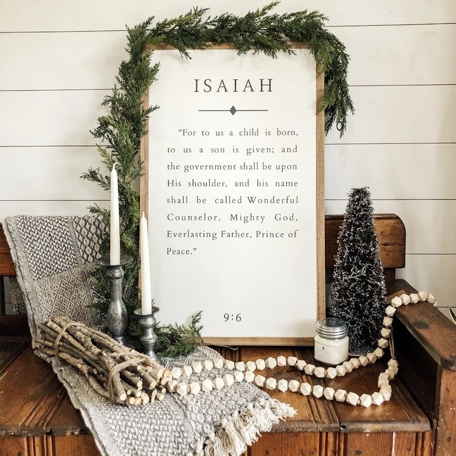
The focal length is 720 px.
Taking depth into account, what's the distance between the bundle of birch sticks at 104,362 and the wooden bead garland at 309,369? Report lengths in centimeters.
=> 41.2 centimeters
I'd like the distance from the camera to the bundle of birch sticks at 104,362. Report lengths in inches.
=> 53.4 inches
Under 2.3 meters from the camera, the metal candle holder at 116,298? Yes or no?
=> yes
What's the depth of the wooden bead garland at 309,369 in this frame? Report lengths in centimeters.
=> 145.3 centimeters
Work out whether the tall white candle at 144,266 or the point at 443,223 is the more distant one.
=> the point at 443,223
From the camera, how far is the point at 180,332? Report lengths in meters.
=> 1.550 meters
